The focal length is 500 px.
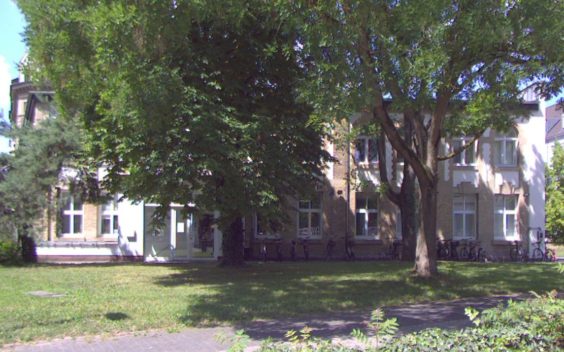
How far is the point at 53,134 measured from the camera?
17.6 m

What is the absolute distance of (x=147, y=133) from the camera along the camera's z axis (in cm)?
1145

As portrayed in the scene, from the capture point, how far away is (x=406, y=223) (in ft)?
62.8

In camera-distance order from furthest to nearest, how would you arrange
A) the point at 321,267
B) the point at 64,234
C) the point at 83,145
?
the point at 64,234 → the point at 83,145 → the point at 321,267

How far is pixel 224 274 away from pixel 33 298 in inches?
210

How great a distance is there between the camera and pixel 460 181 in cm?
2511

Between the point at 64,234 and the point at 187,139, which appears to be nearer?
the point at 187,139

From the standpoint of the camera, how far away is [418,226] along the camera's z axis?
479 inches

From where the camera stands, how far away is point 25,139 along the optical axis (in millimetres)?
17809

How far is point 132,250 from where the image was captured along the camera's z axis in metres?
22.6

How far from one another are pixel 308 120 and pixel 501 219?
2298 centimetres

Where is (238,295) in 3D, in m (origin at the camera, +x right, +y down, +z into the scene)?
(-0.79, 2.12, 9.02)

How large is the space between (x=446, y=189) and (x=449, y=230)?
195 centimetres

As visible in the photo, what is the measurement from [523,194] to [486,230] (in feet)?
8.43

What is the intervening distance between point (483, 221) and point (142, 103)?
820 inches

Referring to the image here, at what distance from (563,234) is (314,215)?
22.8 meters

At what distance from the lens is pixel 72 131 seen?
1812cm

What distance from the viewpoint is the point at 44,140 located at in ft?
57.2

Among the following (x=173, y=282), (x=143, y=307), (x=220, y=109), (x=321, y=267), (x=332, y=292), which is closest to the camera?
(x=143, y=307)

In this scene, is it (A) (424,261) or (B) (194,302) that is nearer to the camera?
(B) (194,302)

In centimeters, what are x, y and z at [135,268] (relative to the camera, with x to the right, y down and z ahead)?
(-463, 283, 1576)

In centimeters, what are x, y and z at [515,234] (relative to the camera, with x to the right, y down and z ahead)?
(1191, 286, 2505)

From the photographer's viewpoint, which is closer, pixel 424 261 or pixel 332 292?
pixel 332 292
